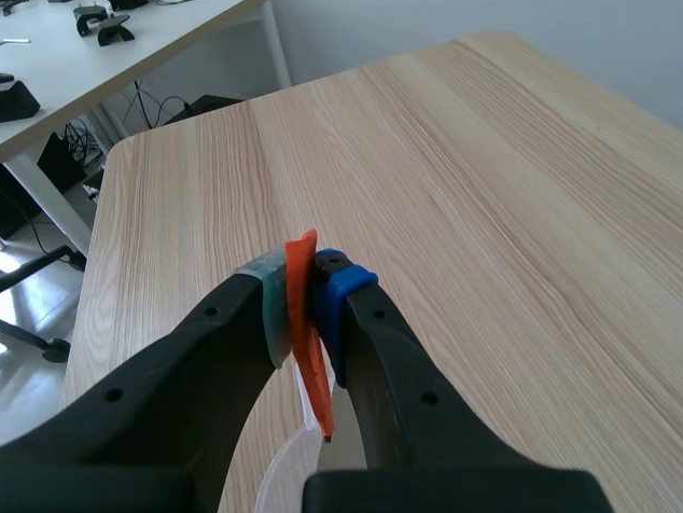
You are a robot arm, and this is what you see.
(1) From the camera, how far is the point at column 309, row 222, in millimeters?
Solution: It's roughly 408 mm from the lens.
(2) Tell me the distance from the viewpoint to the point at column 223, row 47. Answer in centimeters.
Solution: Estimated at 117.0 cm.
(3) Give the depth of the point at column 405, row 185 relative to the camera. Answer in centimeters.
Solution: About 42.3 cm.
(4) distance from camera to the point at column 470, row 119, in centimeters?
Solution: Somewhere near 48.2 cm.
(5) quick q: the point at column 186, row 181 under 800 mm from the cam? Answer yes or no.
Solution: Yes.
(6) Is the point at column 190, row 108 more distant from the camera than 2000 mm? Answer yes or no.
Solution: No.
